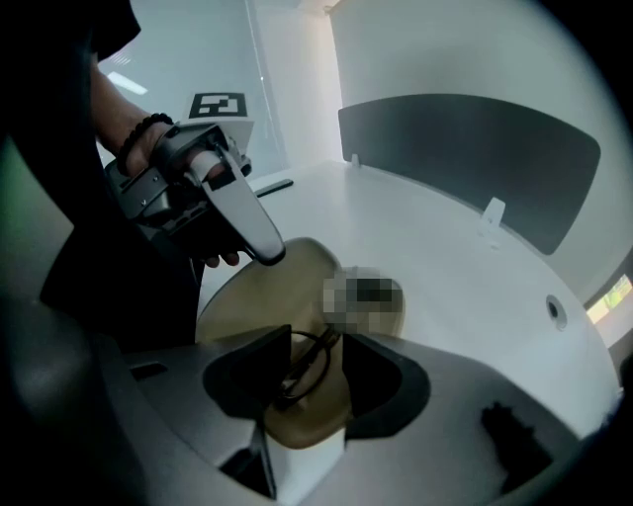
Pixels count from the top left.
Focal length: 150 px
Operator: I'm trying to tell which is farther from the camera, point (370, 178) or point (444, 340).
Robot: point (370, 178)
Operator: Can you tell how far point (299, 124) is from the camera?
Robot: 63.0 centimeters
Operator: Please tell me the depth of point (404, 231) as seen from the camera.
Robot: 26.5 centimeters
